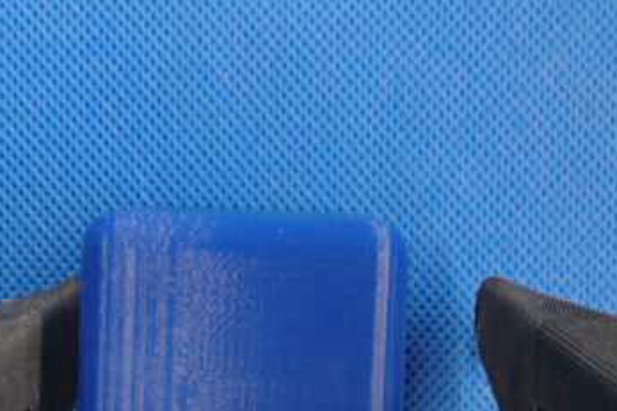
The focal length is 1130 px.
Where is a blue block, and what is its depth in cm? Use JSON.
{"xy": [244, 333], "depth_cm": 13.0}
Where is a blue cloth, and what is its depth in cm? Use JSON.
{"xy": [564, 61], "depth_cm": 17.5}
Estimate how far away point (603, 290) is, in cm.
17.7
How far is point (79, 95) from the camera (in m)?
0.176
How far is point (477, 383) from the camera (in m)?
0.178
